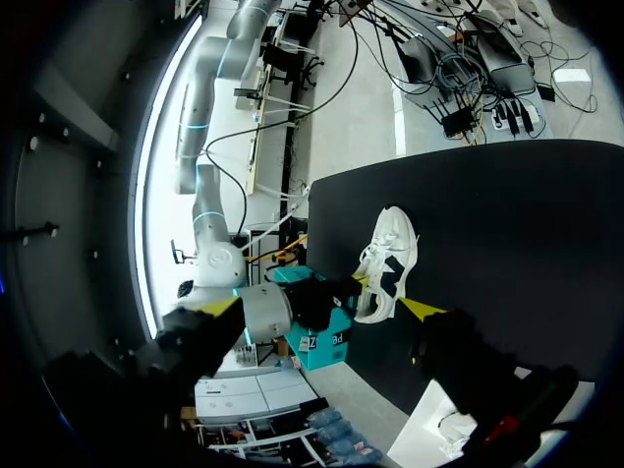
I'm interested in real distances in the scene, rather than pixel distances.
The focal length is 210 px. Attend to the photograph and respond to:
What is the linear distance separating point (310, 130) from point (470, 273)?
2.972 m

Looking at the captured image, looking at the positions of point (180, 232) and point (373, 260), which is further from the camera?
point (180, 232)

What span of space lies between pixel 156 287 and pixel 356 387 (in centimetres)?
320.8

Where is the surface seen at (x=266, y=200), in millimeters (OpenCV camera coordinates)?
(-750, -559, 3345)

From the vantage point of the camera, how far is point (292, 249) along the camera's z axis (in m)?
2.886

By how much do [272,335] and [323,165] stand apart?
2366 millimetres

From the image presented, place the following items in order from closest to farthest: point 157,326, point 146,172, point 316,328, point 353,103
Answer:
point 316,328, point 353,103, point 146,172, point 157,326

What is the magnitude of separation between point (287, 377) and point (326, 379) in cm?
95.5

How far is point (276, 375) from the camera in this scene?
2.878 metres

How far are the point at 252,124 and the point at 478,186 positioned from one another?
3.592 meters

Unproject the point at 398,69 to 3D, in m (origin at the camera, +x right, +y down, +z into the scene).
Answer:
(0.705, -1.349, 1.184)

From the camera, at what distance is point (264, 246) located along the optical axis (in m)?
3.418

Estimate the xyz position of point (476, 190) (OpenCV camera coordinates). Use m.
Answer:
(0.310, -0.081, 0.294)

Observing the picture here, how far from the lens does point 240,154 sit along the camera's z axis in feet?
9.966

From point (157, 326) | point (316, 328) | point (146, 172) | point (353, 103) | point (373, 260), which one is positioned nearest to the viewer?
point (316, 328)

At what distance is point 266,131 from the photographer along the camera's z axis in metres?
3.245

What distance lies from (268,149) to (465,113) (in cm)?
313.3

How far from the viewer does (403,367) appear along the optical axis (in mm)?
432

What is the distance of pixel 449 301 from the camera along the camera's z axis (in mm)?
344

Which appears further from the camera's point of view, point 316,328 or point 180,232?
point 180,232

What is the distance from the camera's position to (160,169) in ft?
8.050

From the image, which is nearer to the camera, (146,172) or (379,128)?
(379,128)

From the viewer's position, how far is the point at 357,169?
638 mm
